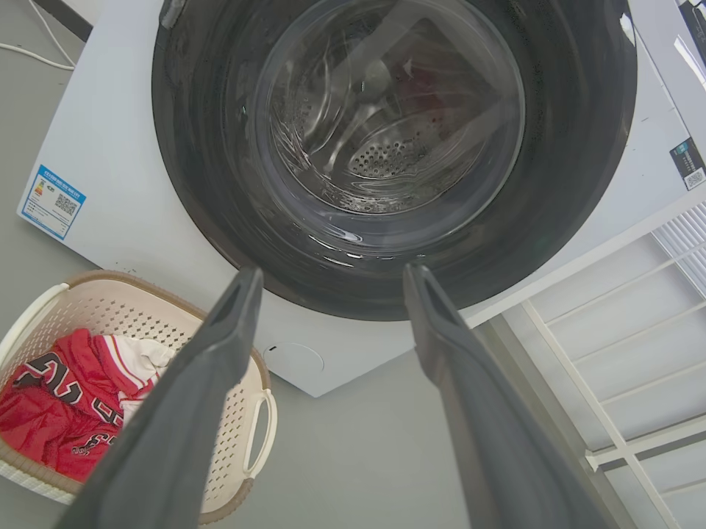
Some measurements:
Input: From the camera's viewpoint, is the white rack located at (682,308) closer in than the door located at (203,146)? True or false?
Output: False.
